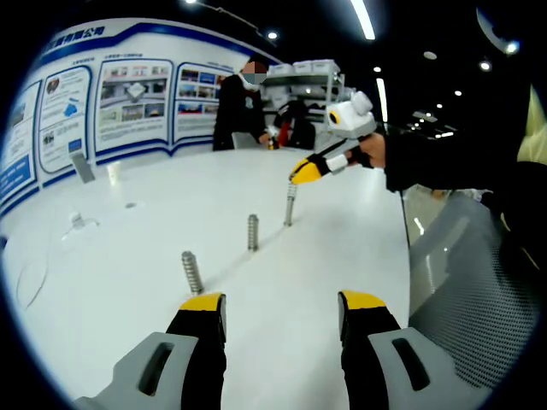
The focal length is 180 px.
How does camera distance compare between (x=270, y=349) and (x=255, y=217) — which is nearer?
(x=270, y=349)

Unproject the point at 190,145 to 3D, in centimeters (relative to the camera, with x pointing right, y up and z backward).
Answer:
(-116.5, 84.9, -209.5)

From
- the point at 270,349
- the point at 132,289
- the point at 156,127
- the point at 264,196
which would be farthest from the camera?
the point at 156,127

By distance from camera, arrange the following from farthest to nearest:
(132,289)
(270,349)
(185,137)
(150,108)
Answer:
1. (185,137)
2. (150,108)
3. (132,289)
4. (270,349)

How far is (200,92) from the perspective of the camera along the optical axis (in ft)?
6.118

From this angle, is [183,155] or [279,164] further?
[183,155]

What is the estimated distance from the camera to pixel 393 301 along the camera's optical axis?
184mm

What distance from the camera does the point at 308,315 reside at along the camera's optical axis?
17.4 centimetres

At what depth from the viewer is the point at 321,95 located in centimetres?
325.1

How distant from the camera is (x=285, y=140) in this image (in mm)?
2359

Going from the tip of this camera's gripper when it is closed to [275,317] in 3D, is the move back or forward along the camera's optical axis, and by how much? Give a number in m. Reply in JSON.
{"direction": "forward", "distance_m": 0.054}

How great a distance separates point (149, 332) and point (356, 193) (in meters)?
0.641

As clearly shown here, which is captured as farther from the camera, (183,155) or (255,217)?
(183,155)

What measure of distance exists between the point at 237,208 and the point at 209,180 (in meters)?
0.247

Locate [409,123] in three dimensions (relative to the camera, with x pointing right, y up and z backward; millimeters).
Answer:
(3842, 2522, -3810)

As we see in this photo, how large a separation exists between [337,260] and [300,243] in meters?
0.068

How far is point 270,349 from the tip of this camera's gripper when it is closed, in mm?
77

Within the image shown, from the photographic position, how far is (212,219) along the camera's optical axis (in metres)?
0.349

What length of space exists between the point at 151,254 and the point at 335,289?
275mm

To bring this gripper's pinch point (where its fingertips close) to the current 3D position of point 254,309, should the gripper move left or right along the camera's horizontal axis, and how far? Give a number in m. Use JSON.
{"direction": "left", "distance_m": 0.030}

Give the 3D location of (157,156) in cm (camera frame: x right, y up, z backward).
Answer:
(-144.6, 63.7, -176.3)

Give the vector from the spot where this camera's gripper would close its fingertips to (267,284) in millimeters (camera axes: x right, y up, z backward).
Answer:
(-17, -35, -97)

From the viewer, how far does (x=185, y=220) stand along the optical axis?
13.06 inches

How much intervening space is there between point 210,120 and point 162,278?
2.535 m

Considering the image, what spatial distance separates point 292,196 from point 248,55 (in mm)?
3154

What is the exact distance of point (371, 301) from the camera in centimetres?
8.3

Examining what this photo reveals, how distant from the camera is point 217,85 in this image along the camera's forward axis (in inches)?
79.43
